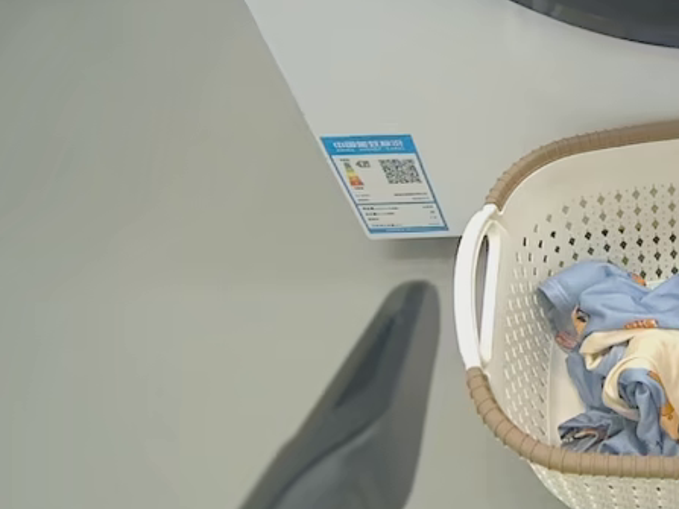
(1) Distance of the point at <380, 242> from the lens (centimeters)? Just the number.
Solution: 65
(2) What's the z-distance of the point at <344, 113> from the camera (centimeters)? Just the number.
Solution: 52
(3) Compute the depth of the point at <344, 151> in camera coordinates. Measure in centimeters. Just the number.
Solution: 55
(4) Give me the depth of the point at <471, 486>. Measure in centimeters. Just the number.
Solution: 49
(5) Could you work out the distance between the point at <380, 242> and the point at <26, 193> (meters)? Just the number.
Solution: 0.38
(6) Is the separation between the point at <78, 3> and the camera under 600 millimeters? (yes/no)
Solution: no
